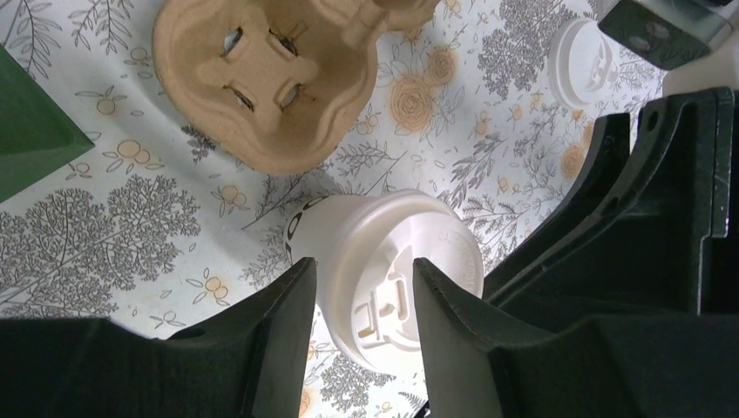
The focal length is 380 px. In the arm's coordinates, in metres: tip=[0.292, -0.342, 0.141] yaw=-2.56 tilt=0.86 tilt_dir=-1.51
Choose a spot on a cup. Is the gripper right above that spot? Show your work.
Cup: pixel (365, 234)
Going straight down, the gripper lands at: (362, 258)
Offset right in the picture ≈ 0.003 m
Offset up in the picture ≈ 0.009 m
Picture right, in the arm's axes = (cos(yaw), sin(yaw)) = (cos(-2.56), sin(-2.56)) = (-0.836, -0.549)
Picture up, in the arm's axes = (-sin(yaw), cos(yaw)) = (0.549, -0.836)
Move = offset right * picture right + offset up * picture up = 0.003 * (-0.836, -0.549) + 0.009 * (0.549, -0.836) = (0.002, -0.009) m
Goal = tip + move = (0.292, -0.342) + (0.002, -0.009) = (0.294, -0.351) m
Distance to move = sqrt(0.002^2 + (-0.009)^2) = 0.009 m
Lined up (within 0.02 m)? 0.009 < 0.02, so yes
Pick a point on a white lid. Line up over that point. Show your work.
White lid: pixel (583, 52)
Going straight down, the gripper lands at: (362, 258)
Offset right in the picture ≈ 0.299 m
Offset up in the picture ≈ 0.142 m
Picture right, in the arm's axes = (cos(yaw), sin(yaw)) = (cos(-2.56), sin(-2.56)) = (-0.836, -0.549)
Picture up, in the arm's axes = (-sin(yaw), cos(yaw)) = (0.549, -0.836)
Move = offset right * picture right + offset up * picture up = 0.299 * (-0.836, -0.549) + 0.142 * (0.549, -0.836) = (-0.172, -0.283) m
Goal = tip + move = (0.292, -0.342) + (-0.172, -0.283) = (0.120, -0.625) m
Distance to move = sqrt((-0.172)^2 + (-0.283)^2) = 0.331 m
Already lined up (within 0.02 m)? 0.331 >= 0.02, so no
